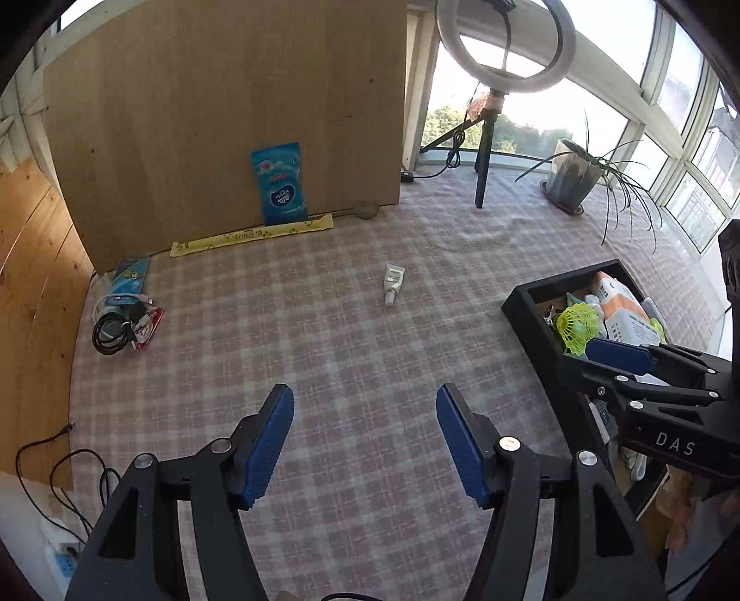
From the camera, how far is point [516, 446]? Report lengths in millimetres. Approx. 68 millimetres
In this picture, how far from the camera is the spoon at [366, 208]? Report lengths in millimetres. Approx. 410 millimetres
What's the spatial distance between point [247, 469] and the long yellow packet at [252, 236]? Report lengths in millimetres. Approx. 366 millimetres
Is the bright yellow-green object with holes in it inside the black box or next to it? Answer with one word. Inside
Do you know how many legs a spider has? A spider has eight legs.
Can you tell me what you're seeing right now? I see a checked cloth surface by some windows, with a blue packet, a long yellow strip, a small white tube, cables, a potted plant, a ring light and a black box of assorted items, and black gripper jaws with blue pads in front.
What depth does the camera see the upright wooden board at [208, 116] at? Report lengths in millimetres. Approx. 254 millimetres
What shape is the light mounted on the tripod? It is shaped like a ring.
